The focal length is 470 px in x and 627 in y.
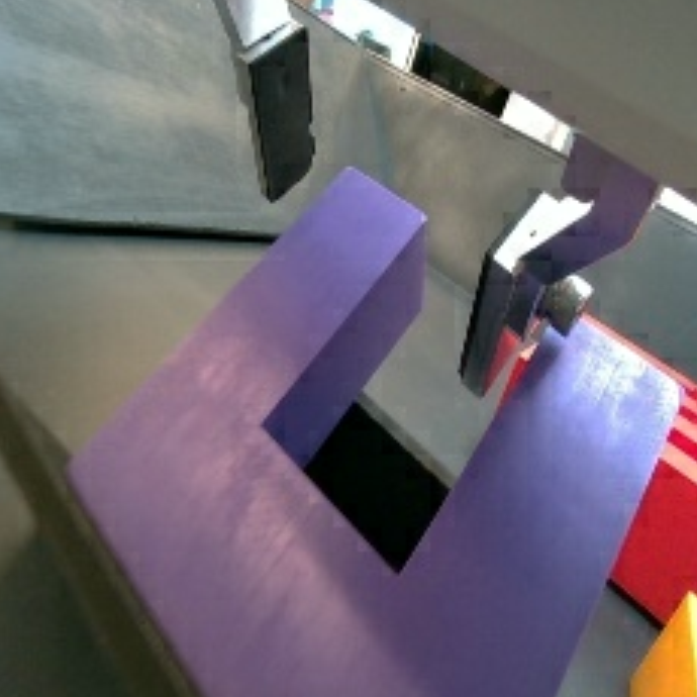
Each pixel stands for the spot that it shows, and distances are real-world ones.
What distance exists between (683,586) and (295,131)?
8.93 inches

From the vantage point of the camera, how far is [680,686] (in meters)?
0.141

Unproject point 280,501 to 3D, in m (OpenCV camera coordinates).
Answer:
(-0.019, 0.032, 0.129)

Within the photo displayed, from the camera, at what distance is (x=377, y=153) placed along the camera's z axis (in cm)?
58.3

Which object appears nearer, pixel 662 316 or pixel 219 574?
pixel 219 574

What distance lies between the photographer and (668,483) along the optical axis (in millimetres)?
204

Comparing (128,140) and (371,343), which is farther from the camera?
(128,140)

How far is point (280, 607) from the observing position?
0.116 meters

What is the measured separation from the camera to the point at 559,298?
14.9 centimetres

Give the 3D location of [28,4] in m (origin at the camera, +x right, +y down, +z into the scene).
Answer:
(-0.182, -0.147, 0.269)

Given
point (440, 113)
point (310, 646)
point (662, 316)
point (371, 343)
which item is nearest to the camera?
point (310, 646)

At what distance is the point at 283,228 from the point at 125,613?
34.4 cm

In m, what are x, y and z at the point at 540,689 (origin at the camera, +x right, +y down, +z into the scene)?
(0.045, 0.060, 0.109)

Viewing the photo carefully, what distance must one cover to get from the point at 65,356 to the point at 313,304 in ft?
0.342

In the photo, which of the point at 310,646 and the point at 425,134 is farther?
the point at 425,134

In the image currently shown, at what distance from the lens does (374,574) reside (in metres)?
0.119

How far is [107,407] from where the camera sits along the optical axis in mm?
175

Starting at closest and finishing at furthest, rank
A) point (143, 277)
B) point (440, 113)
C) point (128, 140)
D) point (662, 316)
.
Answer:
point (143, 277)
point (128, 140)
point (662, 316)
point (440, 113)

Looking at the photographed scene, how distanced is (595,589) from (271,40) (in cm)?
17.7

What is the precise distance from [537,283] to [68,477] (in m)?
0.146

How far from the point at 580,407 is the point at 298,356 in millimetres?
88

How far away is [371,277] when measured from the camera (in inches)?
6.58

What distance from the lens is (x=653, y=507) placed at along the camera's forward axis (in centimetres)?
20.8
